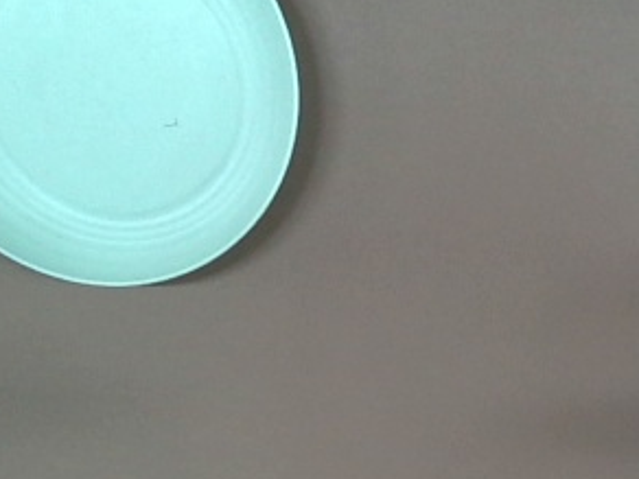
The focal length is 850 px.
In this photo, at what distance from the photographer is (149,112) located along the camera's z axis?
1.733ft

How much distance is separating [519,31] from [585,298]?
16.4 cm

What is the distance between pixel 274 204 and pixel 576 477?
0.263m

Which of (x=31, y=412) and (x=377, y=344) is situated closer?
(x=377, y=344)

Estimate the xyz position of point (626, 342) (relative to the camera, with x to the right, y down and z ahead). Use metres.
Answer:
(0.194, 0.064, 0.511)

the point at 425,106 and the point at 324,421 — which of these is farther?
the point at 324,421

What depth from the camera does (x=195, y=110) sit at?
0.523 metres

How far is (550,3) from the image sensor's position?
48.4 cm

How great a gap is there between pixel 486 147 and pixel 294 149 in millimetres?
114

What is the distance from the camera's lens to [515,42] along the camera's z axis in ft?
1.611

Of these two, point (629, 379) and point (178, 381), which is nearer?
point (629, 379)

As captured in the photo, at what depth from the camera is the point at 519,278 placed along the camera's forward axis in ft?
1.687

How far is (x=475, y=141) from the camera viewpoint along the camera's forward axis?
0.504 m

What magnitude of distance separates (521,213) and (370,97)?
4.41 inches

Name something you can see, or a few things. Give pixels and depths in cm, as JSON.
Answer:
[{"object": "green plate", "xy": [90, 68], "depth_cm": 52.9}]

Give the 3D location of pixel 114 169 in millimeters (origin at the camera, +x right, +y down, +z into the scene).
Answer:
(-117, -39, 537)

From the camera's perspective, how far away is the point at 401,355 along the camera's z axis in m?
0.534

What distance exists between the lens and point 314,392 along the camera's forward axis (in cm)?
54.7
